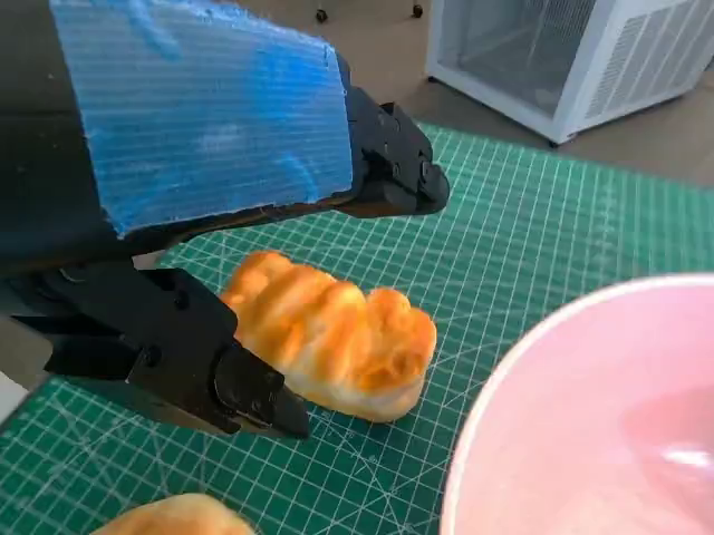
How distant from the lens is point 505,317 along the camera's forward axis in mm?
249

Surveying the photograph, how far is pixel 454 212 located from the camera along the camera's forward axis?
0.991 ft

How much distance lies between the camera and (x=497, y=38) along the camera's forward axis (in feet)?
4.541

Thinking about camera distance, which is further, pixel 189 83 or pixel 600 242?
pixel 600 242

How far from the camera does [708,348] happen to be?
16.3 centimetres

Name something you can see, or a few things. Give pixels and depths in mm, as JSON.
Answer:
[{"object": "long loaf", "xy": [329, 336], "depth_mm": 173}]

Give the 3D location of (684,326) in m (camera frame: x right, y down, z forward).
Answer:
(0.119, 0.020, 0.157)

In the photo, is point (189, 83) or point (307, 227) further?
point (307, 227)

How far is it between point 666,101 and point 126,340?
1899 millimetres

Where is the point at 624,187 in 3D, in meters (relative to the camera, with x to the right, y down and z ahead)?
(0.195, -0.060, 0.315)

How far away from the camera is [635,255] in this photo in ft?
0.903

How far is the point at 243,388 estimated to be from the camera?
92 millimetres

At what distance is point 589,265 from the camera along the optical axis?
27.1 centimetres

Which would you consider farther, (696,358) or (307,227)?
(307,227)

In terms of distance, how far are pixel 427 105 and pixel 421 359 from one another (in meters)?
1.500

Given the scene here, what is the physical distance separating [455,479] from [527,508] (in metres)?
0.084

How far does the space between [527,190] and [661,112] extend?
4.994 feet

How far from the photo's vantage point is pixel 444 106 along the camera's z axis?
1521mm
